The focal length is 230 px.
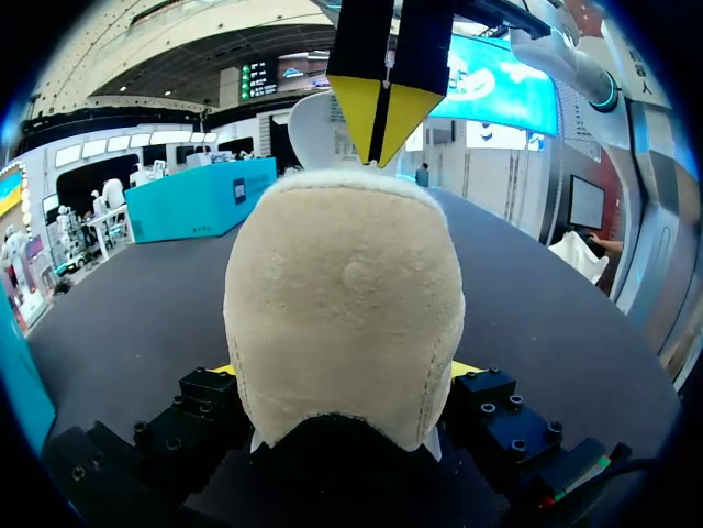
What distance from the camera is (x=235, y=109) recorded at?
4.591 m

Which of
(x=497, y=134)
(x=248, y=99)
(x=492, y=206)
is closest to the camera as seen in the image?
(x=497, y=134)

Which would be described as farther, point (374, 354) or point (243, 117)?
point (243, 117)

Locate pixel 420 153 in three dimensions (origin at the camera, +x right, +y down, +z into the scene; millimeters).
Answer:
(1829, -2999, 5306)

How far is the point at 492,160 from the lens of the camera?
3266 mm

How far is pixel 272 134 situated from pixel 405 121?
6.086 metres

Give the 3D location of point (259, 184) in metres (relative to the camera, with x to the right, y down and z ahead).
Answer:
(-0.238, -0.225, 0.556)

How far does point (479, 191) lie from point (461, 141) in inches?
49.81

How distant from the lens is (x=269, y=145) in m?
4.957

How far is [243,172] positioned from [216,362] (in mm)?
451

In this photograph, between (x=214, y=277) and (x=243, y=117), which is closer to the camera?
(x=214, y=277)

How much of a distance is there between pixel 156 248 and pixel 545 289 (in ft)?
2.192

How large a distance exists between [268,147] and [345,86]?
19.922ft

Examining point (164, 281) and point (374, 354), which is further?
point (164, 281)

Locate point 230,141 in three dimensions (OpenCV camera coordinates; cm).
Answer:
(-310.9, -332.7, 480.9)

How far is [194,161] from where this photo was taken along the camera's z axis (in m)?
4.388

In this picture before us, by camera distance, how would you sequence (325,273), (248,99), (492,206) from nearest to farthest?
1. (325,273)
2. (492,206)
3. (248,99)

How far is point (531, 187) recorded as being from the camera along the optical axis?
7.850 feet

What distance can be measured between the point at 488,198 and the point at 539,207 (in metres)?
2.661

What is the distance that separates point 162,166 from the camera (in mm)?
4292

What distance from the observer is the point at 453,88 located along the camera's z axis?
3.310 ft

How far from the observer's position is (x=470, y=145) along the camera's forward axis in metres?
3.815

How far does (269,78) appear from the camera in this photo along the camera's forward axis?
13.657 feet
